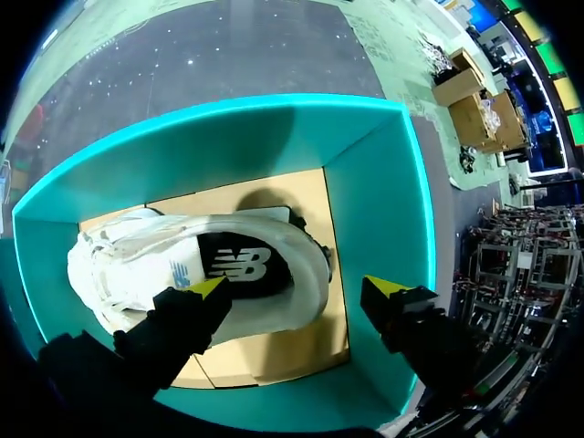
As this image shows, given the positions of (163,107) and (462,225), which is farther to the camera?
(462,225)

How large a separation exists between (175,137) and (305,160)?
117 mm

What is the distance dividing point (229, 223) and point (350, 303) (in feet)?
0.57

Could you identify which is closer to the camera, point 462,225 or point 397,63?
point 397,63

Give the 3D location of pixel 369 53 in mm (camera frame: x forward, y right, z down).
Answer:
(1200, 644, -1381)

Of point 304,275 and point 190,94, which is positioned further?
point 190,94

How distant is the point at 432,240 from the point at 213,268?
0.532ft

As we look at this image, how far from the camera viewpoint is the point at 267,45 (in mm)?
1000

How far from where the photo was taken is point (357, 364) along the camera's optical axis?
0.659 ft

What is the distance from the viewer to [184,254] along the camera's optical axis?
11.2cm

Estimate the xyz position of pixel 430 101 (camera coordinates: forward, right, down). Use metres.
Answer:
(1.347, 1.326, -1.068)

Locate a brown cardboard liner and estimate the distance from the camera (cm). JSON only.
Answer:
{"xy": [265, 341], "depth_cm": 19.5}

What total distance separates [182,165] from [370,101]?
0.12m

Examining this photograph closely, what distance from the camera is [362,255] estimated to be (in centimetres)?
16.8

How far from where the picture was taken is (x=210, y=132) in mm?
79

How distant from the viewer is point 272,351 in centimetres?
19.5

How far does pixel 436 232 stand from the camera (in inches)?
11.01

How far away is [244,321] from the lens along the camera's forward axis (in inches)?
4.46
